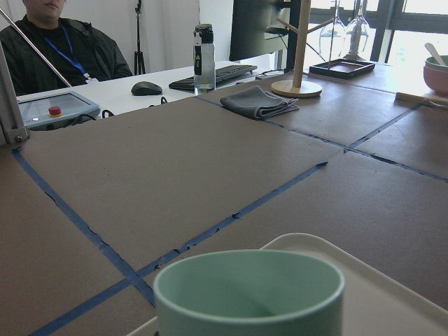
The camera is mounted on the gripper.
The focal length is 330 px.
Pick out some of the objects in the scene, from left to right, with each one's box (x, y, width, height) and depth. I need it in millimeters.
1. beige tray: [128, 234, 320, 102]; 258 mm
2. black computer mouse: [131, 81, 31, 15]; 1142 mm
3. light green cup: [153, 250, 191, 86]; 174 mm
4. black keyboard: [169, 64, 89, 28]; 1363 mm
5. clear water bottle: [193, 24, 23, 70]; 1034 mm
6. gray cloth: [220, 85, 79, 34]; 695 mm
7. black computer monitor: [229, 0, 71, 69]; 1052 mm
8. black tray: [309, 59, 66, 20]; 1020 mm
9. pink bowl: [424, 66, 24, 30]; 734 mm
10. white spoon: [425, 43, 22, 23]; 795 mm

